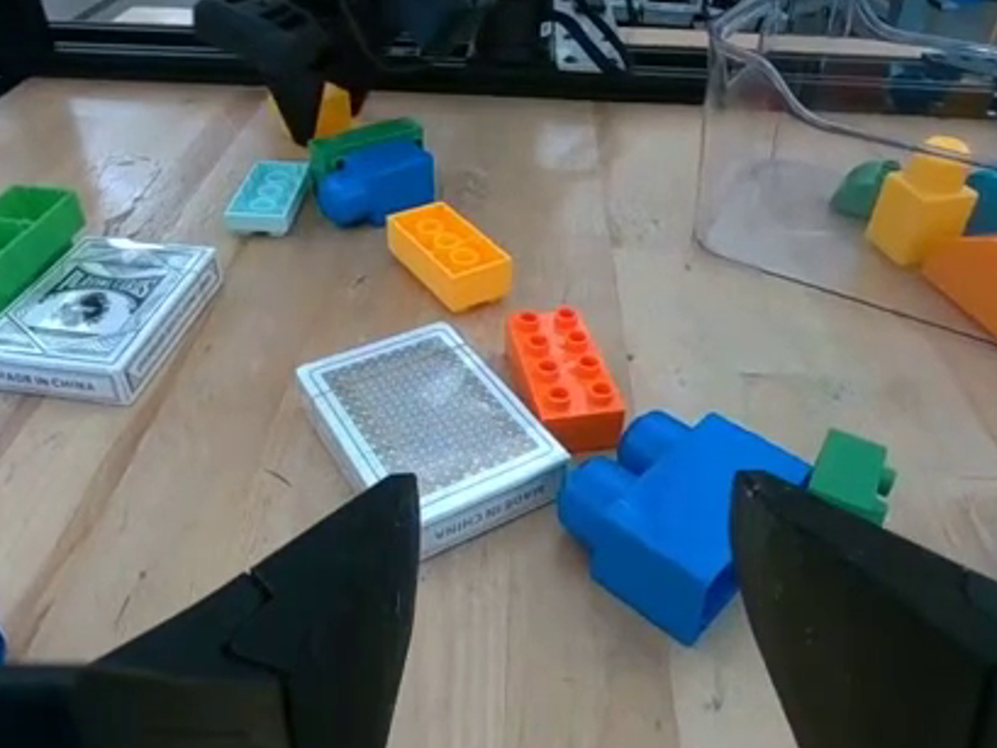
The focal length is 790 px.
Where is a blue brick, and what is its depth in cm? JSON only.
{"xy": [681, 510], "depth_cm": 23.5}
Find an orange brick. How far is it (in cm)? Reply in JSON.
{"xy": [564, 374], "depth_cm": 30.2}
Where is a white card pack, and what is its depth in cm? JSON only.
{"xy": [427, 420], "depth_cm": 28.1}
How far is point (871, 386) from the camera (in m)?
0.332
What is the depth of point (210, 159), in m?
0.481
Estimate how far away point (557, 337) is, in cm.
31.9
